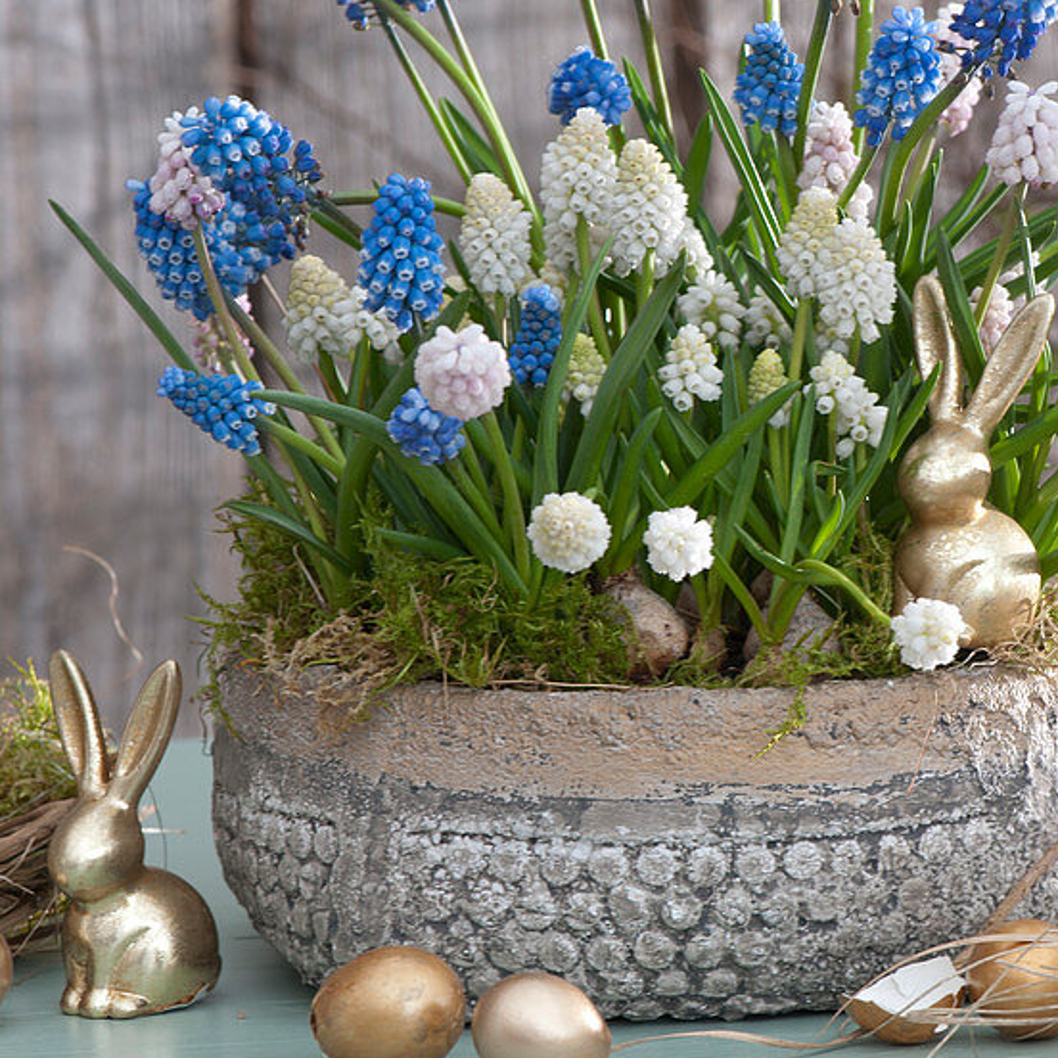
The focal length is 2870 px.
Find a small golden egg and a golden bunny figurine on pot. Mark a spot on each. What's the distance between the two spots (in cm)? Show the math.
Small golden egg: pixel (390, 1012), depth: about 60.9 cm
Golden bunny figurine on pot: pixel (963, 478), depth: about 63.4 cm
Gap across the image: about 16.9 cm
Depth gap = 63.4 - 60.9 = 2.5 cm
Total distance = sqrt(gap across the image^2 + depth gap^2) = sqrt(16.9^2 + 2.5^2) = 17.1 cm
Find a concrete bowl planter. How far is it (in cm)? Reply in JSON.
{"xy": [656, 830], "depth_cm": 62.5}
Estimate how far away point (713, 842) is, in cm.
62.6
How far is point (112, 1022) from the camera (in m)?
0.674
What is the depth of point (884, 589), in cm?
64.7
